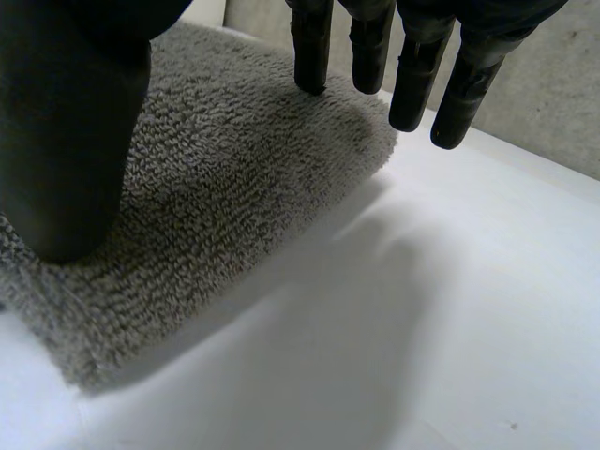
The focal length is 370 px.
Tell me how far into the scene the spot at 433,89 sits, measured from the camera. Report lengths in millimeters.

The camera is 600 millimeters from the spot at 433,89.

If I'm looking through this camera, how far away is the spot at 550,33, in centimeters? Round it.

Its depth is about 49 centimeters.

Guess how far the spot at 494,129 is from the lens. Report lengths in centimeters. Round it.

I'd say 56 centimeters.

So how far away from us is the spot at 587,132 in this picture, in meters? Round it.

That's 0.49 meters.

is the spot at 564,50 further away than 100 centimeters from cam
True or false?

False.

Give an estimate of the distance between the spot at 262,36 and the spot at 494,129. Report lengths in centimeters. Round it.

Roughly 52 centimeters.

